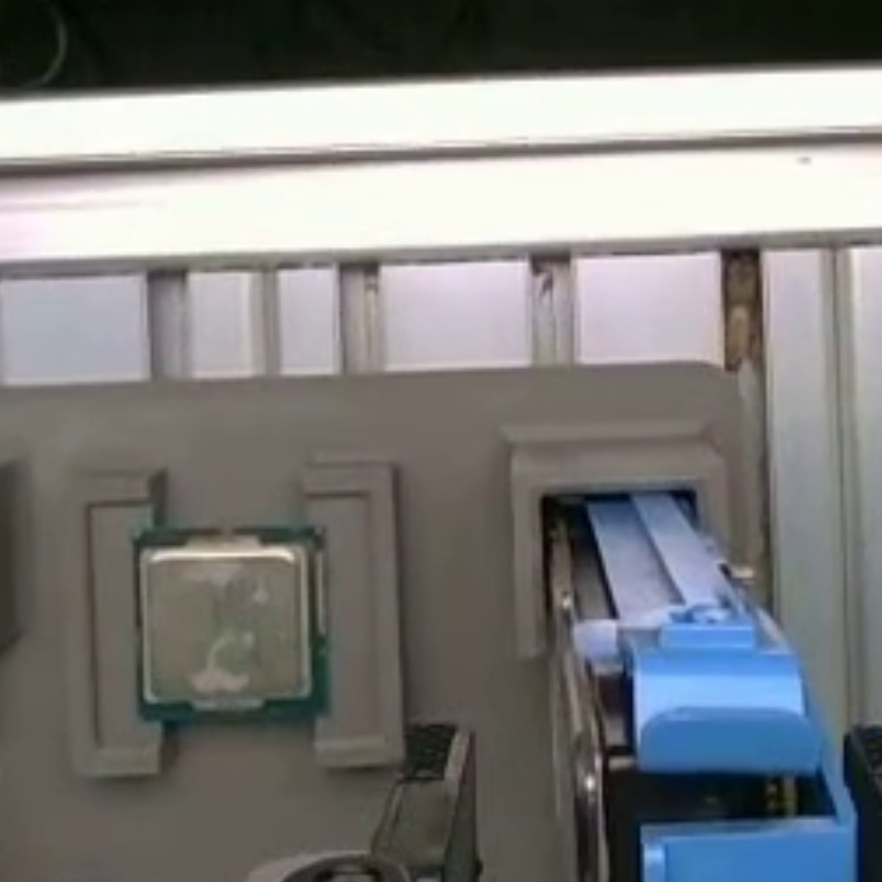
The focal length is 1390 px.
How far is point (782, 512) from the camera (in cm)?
29.0
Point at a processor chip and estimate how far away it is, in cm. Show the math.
Pixel: (229, 621)
Edge pixels: (227, 531), (232, 717)
Size in the image = sqrt((232 - 227)^2 + (717 - 531)^2) = 186 px
Actual size: about 3.6 cm
Distance from the camera = focal length * actual size / size in the image = 1390 * 3.6 / 186 = 26.9 cm
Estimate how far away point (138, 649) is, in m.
0.27
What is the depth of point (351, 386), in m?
0.28
